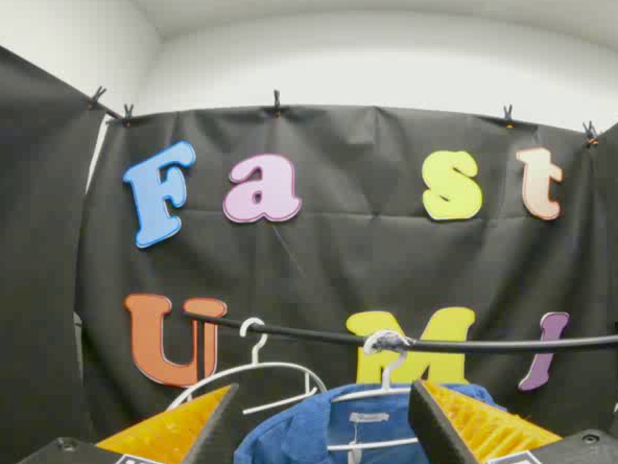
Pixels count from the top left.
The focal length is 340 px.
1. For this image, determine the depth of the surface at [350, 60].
1500 mm
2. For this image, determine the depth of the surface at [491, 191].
841 mm
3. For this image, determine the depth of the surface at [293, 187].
852 mm
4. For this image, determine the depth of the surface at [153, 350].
743 mm
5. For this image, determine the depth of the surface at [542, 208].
818 mm
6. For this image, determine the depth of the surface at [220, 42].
1607 mm
